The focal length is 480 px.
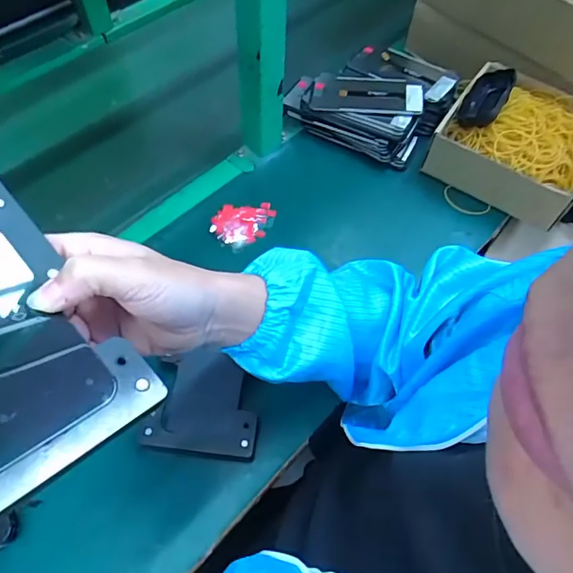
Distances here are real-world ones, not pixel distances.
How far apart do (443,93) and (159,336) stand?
57.2 cm

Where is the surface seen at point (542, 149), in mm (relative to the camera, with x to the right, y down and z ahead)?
(337, -180, 627)

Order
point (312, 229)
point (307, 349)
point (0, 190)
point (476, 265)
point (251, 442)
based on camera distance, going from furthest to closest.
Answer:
point (312, 229), point (251, 442), point (476, 265), point (307, 349), point (0, 190)

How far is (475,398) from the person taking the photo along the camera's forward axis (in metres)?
0.29

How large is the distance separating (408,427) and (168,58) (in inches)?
34.41

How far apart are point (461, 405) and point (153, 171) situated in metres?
0.55

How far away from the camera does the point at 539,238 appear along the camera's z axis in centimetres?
71.7

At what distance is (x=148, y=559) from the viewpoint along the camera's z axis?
0.44m

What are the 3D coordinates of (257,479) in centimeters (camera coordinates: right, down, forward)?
(-2.8, 19.1, 47.2)

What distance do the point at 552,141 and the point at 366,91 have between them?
0.851ft

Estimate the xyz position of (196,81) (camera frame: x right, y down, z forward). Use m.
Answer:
(-0.143, -0.326, 0.760)

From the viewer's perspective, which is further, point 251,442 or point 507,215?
point 507,215

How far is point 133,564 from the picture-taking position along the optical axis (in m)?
0.44

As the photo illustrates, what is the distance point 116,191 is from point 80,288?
0.44 metres

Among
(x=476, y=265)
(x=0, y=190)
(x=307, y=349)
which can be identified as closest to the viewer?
(x=0, y=190)

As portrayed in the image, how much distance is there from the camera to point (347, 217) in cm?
66.0

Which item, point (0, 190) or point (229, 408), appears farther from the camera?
point (229, 408)

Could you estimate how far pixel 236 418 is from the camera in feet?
1.56

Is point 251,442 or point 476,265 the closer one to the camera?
point 476,265

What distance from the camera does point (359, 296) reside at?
407 millimetres

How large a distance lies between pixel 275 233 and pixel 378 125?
0.21m

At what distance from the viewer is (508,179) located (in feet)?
2.01

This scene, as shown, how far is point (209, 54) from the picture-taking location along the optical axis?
970 millimetres
